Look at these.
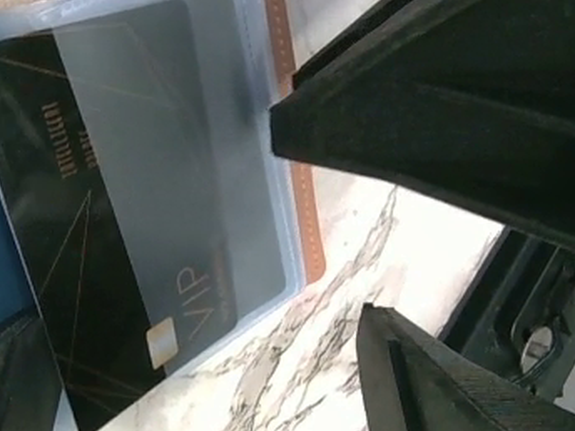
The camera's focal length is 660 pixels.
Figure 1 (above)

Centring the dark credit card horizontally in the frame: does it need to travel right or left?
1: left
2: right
2: right

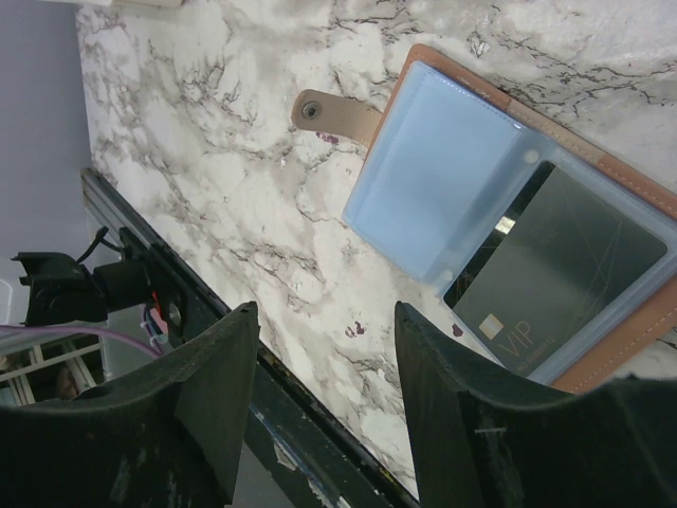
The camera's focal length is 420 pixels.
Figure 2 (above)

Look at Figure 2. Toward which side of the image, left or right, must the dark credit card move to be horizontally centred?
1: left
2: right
1: left

